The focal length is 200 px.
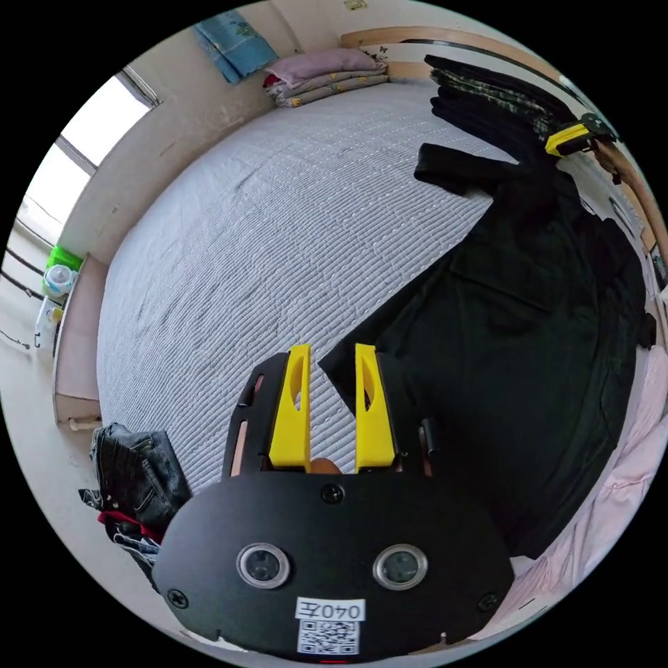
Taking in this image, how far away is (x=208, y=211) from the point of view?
1.459ft

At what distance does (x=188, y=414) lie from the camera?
0.282 meters

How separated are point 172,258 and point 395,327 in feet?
2.133

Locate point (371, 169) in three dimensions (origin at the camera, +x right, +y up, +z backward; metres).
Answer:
(0.072, 0.363, -0.319)

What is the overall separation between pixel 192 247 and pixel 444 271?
0.588 m

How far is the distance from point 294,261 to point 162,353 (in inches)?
14.53

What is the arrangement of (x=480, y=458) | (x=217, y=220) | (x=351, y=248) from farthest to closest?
(x=217, y=220)
(x=351, y=248)
(x=480, y=458)

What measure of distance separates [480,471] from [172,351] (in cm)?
56.2

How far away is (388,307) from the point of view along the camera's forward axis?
23.2 cm

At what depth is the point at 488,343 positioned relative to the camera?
0.603 ft

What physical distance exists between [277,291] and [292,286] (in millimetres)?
26

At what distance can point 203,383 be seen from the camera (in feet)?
0.939

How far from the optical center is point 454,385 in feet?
0.624

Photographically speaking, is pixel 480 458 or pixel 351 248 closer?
pixel 480 458

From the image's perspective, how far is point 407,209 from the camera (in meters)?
0.271

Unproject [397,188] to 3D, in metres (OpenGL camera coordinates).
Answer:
(0.111, 0.282, -0.289)

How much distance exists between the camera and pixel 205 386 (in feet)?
0.931

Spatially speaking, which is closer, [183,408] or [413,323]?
[413,323]

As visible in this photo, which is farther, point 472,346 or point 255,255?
point 255,255

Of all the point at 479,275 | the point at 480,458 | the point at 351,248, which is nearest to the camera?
the point at 480,458

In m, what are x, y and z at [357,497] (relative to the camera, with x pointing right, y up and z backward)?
(0.005, -0.045, -0.045)

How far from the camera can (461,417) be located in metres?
0.179

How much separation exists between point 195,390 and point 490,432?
1.443ft
